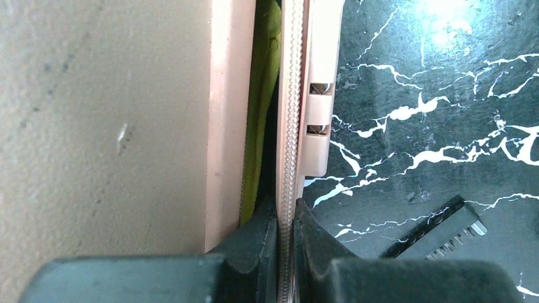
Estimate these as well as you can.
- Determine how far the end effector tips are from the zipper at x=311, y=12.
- approx 3.3 in
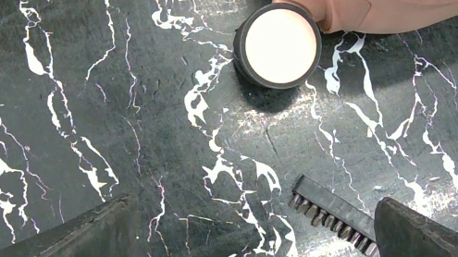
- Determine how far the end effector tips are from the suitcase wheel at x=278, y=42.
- approx 5.5 in
